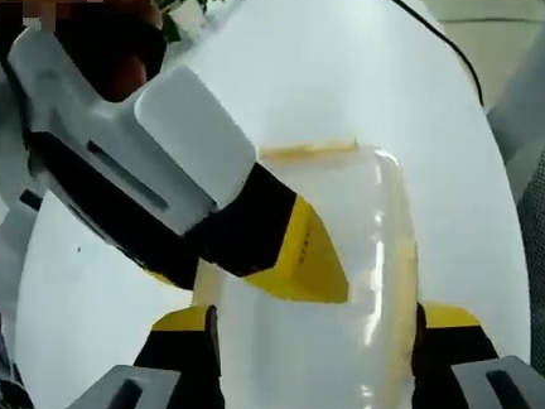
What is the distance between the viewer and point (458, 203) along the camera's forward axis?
0.17m

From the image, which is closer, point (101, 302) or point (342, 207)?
point (342, 207)

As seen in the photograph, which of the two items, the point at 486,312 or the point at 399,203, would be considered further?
the point at 399,203

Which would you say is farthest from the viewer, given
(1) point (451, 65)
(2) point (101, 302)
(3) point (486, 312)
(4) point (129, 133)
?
(2) point (101, 302)

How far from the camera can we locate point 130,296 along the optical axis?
0.922ft

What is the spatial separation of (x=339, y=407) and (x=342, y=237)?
130 millimetres

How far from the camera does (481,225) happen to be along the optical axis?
0.15 meters

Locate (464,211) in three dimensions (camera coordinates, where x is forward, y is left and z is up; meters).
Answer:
(0.162, -0.141, -0.008)

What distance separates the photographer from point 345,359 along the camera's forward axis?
0.524 ft

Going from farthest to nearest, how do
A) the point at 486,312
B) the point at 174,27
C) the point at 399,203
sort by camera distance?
the point at 174,27 → the point at 399,203 → the point at 486,312

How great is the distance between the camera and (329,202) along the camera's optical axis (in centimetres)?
21.4

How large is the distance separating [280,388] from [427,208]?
176 millimetres

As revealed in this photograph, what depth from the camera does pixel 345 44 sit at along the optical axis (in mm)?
306

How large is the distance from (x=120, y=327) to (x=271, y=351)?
0.21 meters

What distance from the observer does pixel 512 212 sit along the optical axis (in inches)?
5.53

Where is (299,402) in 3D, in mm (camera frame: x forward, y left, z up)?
(158, -14, -146)

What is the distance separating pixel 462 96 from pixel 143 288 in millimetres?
400

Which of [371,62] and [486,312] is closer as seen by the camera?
[486,312]

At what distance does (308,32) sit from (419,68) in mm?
208

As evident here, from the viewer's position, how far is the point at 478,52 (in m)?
1.06

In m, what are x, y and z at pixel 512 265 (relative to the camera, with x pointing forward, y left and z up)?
(0.127, -0.164, -0.048)

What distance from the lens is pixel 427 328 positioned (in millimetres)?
69

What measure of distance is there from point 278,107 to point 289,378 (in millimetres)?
276
